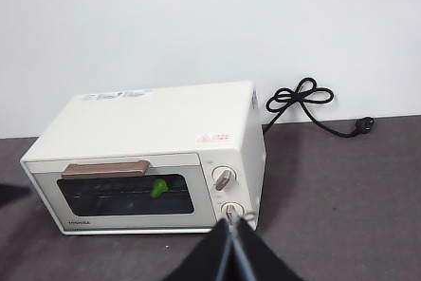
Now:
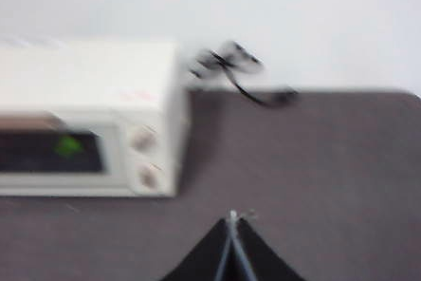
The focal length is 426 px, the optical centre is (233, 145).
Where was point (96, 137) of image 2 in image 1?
[180, 177]
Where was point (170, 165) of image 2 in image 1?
[251, 202]
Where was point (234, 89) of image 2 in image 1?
[311, 122]
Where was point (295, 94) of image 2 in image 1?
[372, 122]
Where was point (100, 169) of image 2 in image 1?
[189, 207]
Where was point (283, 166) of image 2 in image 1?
[364, 196]
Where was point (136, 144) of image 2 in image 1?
[217, 183]
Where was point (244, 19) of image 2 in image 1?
[315, 55]
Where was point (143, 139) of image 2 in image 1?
[223, 177]
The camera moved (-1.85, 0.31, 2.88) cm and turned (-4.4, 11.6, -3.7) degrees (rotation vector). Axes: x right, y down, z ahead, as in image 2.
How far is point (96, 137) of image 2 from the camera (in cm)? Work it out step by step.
Same point in image 1: (180, 177)
Lens distortion: small
With the camera's turn undone = (180, 177) rotated by (4.4, -11.6, 3.7) degrees = (88, 138)
Parallax in x = 88 - 96 = -8 px, too small to triangulate
Estimated depth: about 60.9 cm
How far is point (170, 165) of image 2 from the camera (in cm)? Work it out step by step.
Same point in image 1: (251, 202)
Lens distortion: small
With the camera's turn undone = (251, 202) rotated by (4.4, -11.6, 3.7) degrees = (162, 168)
Parallax in x = 162 - 170 = -8 px, too small to triangulate
Estimated depth: about 65.4 cm
